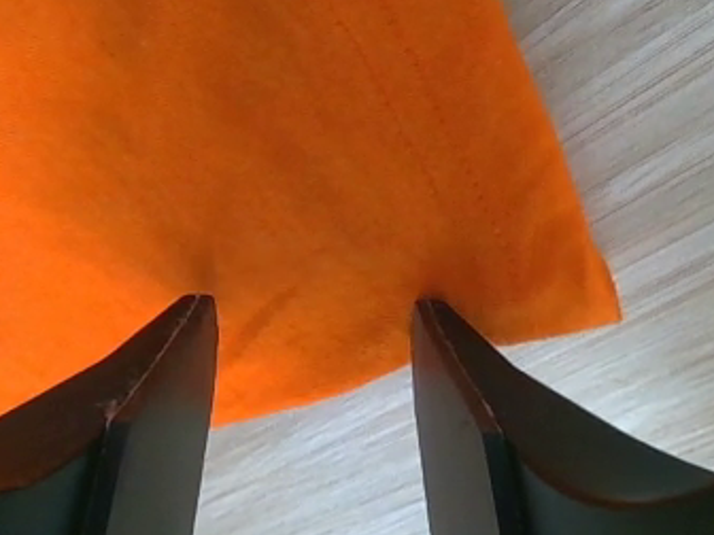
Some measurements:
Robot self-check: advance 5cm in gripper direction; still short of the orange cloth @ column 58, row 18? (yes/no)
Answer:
No
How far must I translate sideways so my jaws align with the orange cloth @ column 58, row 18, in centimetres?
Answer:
Left by 3.7cm
